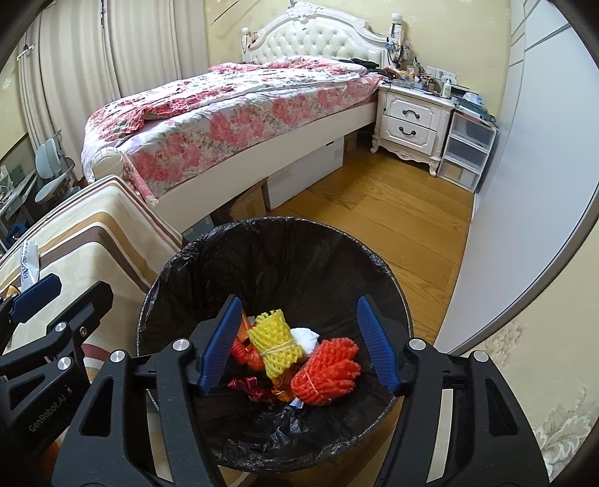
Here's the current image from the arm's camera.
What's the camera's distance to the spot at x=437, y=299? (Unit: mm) 784
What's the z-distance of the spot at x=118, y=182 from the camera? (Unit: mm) 278
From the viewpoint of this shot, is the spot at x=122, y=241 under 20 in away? Yes
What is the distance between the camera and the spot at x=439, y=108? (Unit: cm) 108.2
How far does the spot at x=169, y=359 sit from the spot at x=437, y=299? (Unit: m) 0.952
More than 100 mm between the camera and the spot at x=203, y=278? Yes
